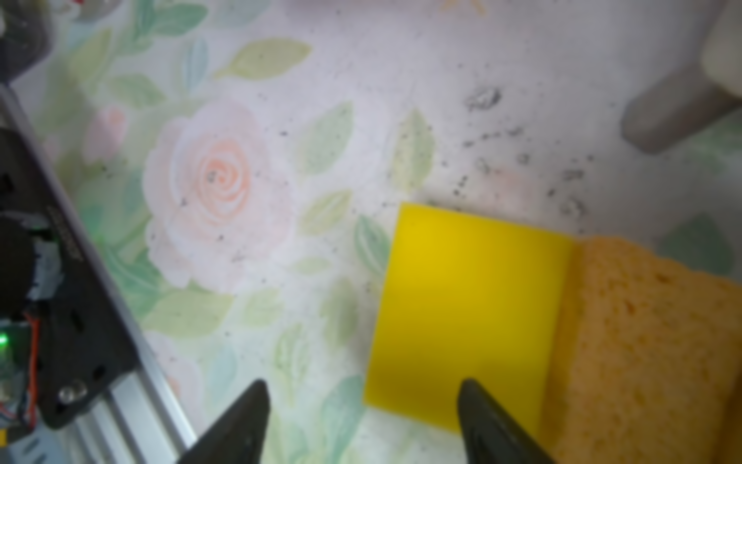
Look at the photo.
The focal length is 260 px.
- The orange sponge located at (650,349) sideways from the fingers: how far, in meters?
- right: 0.105 metres
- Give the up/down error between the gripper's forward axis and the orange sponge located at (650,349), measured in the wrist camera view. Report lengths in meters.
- up: 0.014 metres
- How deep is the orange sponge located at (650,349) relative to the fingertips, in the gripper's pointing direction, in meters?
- 0.005 metres
